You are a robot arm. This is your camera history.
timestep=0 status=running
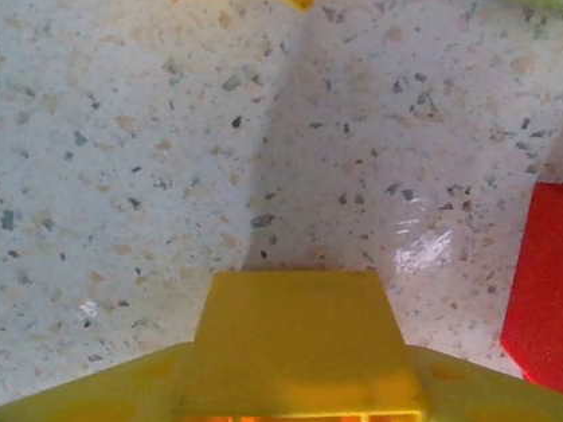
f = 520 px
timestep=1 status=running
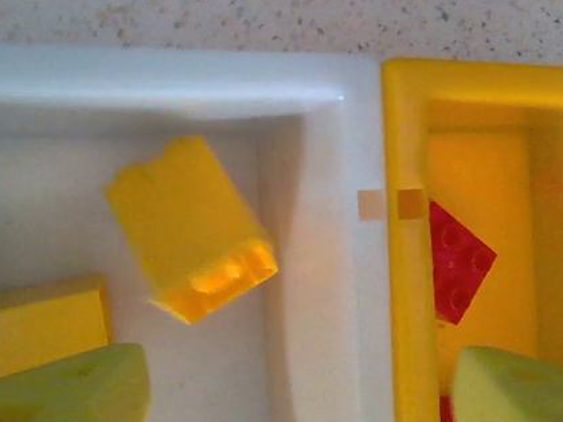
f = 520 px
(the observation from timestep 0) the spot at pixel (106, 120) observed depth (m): 0.094
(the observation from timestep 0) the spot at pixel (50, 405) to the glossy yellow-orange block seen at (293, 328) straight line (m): 0.036
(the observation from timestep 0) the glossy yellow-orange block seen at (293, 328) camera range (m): 0.084
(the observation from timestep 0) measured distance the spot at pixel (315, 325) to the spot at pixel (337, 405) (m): 0.019
